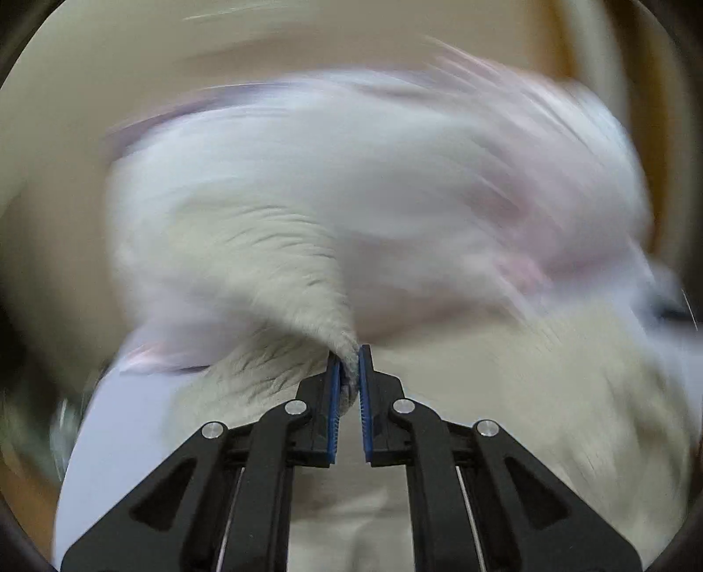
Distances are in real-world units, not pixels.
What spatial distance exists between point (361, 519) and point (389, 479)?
3.8cm

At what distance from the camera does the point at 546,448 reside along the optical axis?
0.485ft

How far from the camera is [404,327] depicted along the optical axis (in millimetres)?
312

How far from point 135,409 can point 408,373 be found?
31.6 cm

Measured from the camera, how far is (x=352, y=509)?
0.465ft

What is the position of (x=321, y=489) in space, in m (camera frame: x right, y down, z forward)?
(-0.020, 0.146, 0.157)

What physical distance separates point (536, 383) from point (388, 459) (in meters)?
0.227

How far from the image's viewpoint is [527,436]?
6.43 inches

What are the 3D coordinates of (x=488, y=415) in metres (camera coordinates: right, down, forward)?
(0.120, 0.109, 0.191)

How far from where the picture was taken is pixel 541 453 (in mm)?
147

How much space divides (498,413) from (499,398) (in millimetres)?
17

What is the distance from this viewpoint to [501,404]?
197mm

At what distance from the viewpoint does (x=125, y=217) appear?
7.70 inches

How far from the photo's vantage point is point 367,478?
6.36 inches

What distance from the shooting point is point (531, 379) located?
21.0 cm

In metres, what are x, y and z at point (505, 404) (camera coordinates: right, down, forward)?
(0.140, 0.103, 0.196)
